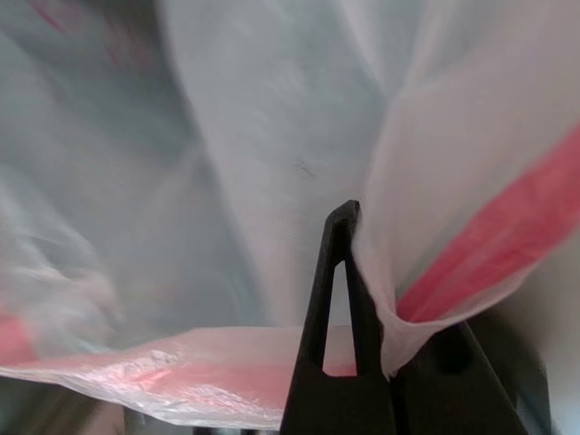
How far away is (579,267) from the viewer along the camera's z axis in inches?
22.01

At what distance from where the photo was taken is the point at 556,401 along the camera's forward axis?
0.697m

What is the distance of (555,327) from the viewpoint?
2.037 feet

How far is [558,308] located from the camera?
0.602 metres

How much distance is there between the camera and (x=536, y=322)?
625mm
